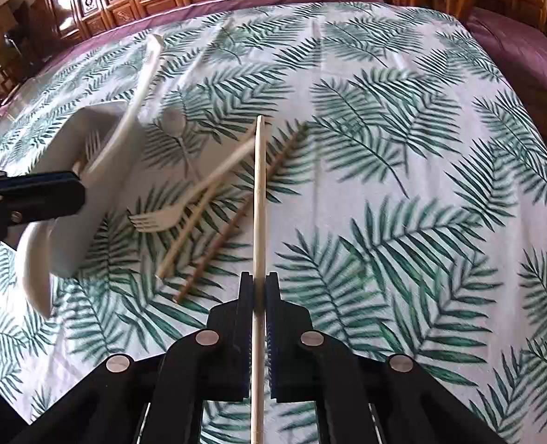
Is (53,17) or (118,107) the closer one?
(118,107)

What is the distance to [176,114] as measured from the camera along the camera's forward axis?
0.31 m

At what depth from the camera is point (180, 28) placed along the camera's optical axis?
50.8 cm

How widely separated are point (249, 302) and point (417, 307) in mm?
136

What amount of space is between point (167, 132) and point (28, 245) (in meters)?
0.23

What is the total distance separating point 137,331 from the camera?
0.20m

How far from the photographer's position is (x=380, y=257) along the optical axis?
199mm

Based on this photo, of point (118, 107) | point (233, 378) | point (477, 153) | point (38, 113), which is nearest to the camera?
point (233, 378)

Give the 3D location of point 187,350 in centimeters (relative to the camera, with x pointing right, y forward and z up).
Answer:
(-2.4, 7.2, -3.6)

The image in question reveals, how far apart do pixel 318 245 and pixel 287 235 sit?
25 millimetres

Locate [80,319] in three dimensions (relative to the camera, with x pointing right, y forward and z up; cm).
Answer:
(-17.3, 20.6, -9.1)

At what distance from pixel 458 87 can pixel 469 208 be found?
191mm

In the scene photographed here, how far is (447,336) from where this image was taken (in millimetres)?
160

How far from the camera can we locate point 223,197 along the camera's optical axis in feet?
0.81

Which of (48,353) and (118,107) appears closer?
(48,353)

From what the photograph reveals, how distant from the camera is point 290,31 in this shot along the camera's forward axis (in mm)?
403

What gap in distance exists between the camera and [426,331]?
0.17 meters

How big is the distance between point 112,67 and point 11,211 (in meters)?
0.56

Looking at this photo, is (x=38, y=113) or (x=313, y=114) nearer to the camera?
(x=313, y=114)

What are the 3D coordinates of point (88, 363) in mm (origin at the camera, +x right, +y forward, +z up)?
(-154, 184, -123)

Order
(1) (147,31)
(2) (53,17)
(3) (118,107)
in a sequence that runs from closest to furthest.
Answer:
(3) (118,107), (1) (147,31), (2) (53,17)

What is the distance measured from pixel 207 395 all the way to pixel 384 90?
1.094 feet

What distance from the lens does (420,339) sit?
0.16m
